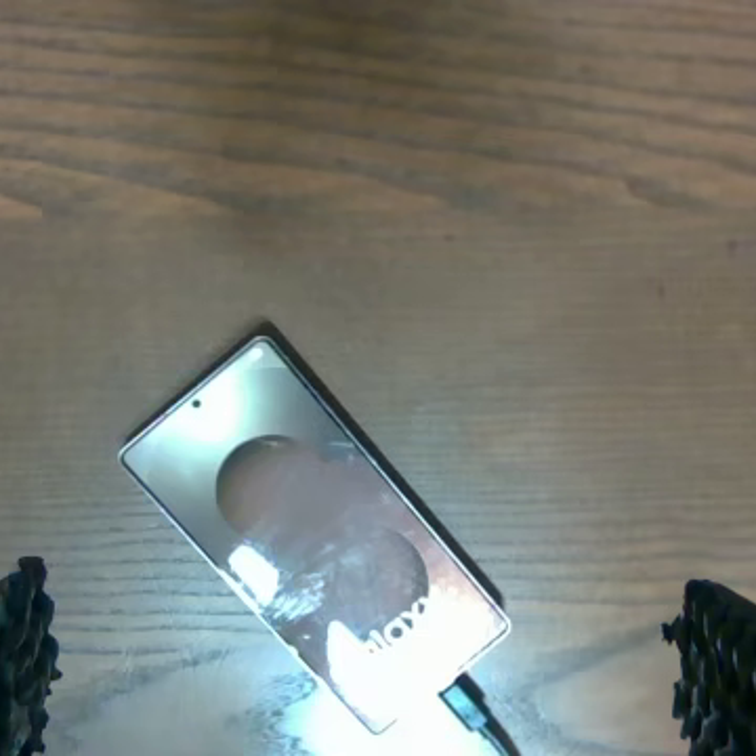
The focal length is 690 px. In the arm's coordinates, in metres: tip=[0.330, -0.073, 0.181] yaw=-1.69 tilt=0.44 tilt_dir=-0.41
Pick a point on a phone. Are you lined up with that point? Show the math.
Phone: at (263, 475)
Spot straight below the gripper: (321, 444)
Offset right in the image ≈ -0.023 m
Offset up in the image ≈ -0.012 m
Image right, in the arm's axes = (cos(yaw), sin(yaw)) = (cos(-1.69), sin(-1.69)) = (-0.119, -0.993)
Image up, in the arm's axes = (-sin(yaw), cos(yaw)) = (0.993, -0.119)
Move = offset right · image right + offset up · image up = -0.023 · (-0.119, -0.993) + (-0.012) · (0.993, -0.119) = (-0.009, 0.024) m
Target = tip + move = (0.330, -0.073) + (-0.009, 0.024) = (0.321, -0.049) m
Distance to move = √((-0.009)² + 0.024²) = 0.026 m
Lined up (within 0.02 m)? 0.026 ≥ 0.02, so no
